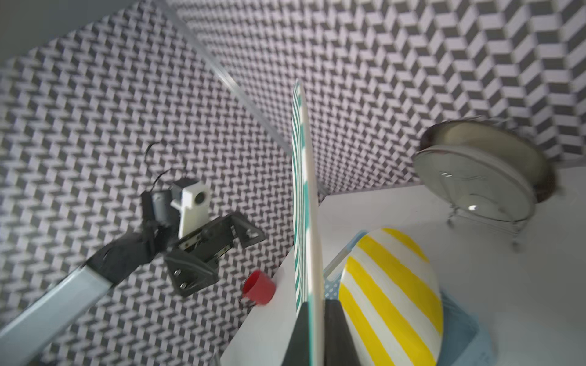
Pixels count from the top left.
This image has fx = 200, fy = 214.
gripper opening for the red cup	11.6 centimeters
